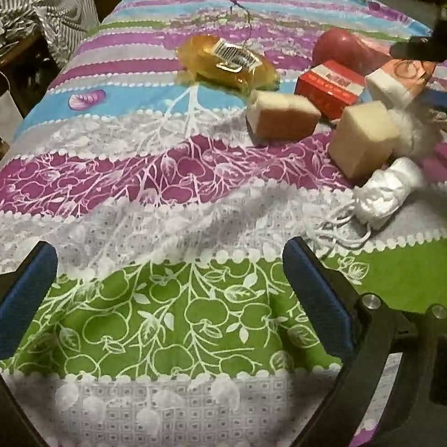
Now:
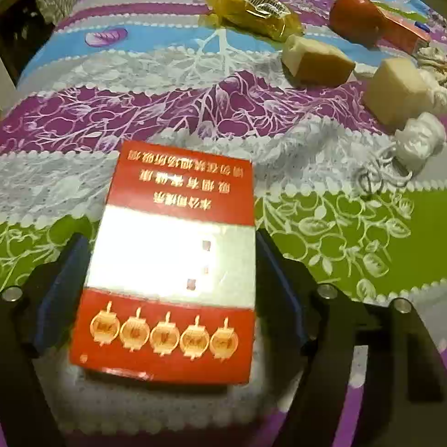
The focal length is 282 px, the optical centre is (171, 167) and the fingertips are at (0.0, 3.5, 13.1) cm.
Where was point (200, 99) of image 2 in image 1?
[145, 168]
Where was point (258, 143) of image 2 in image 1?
[198, 210]
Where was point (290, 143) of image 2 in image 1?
[224, 210]
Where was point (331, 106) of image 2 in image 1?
[281, 167]
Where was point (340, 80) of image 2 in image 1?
[304, 133]
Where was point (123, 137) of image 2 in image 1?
[81, 203]
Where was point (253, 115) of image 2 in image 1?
[201, 181]
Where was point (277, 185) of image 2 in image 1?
[208, 252]
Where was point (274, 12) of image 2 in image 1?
[245, 64]
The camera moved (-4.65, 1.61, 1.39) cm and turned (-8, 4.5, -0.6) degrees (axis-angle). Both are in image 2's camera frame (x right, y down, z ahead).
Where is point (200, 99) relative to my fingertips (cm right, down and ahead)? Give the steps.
Same point in image 1: (145, 168)
Lens distortion: small
Corrected for the turn = (145, 168) rotated by (8, -4.5, 0.6) degrees = (122, 128)
Parallax in x = 122 - 200 = -78 px
Pixels from centre = 122 - 171 = -49 px
Depth = (focal length * move right - pixels from centre * move ahead) / parallax = (282 * (-4.65) - (-49) * 1.39) / (-78) = (-1311.3 - (-68.11)) / (-78) = -1243.19 / (-78) = 15.9 cm
Right of the camera ~ 1.7 cm
Down from the camera ~ -4.0 cm
From the fingertips = (right, down, depth) - fingertips = (1.7, -4.0, 15.9) - (0.0, 3.5, 13.1) = (1.7, -7.5, 2.8) cm
Between the fingers? no
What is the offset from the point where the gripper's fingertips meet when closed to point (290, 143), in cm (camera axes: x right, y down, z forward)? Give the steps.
Same point in image 1: (224, 210)
Lens distortion: small
Corrected for the turn = (224, 210) rotated by (8, -4.5, 0.6) degrees = (201, 170)
Parallax in x = 201 - 290 = -89 px
Pixels from centre = 201 - 171 = 30 px
Depth = (focal length * move right - pixels from centre * move ahead) / parallax = (282 * (-4.65) - 30 * 1.39) / (-89) = (-1311.3 - 41.7) / (-89) = -1353 / (-89) = 15.2 cm
Right of the camera ~ 6.9 cm
Down from the camera ~ -1.4 cm
From the fingertips = (right, down, depth) - fingertips = (6.9, -1.4, 15.2) - (0.0, 3.5, 13.1) = (6.9, -4.9, 2.1) cm
Between the fingers? no
